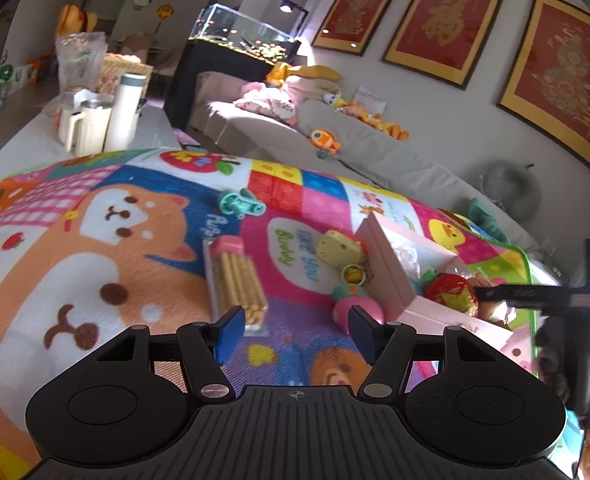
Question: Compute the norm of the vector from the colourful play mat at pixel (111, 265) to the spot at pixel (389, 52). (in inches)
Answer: 81.1

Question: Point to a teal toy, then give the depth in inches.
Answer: (240, 202), 13.2 in

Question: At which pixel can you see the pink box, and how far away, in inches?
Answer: (391, 273), 10.8 in

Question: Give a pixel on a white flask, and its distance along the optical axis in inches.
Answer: (125, 110), 19.8 in

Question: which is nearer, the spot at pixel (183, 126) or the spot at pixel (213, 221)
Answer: spot at pixel (213, 221)

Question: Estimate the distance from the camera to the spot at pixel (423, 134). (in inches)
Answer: 55.9

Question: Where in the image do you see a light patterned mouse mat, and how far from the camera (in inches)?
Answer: not found

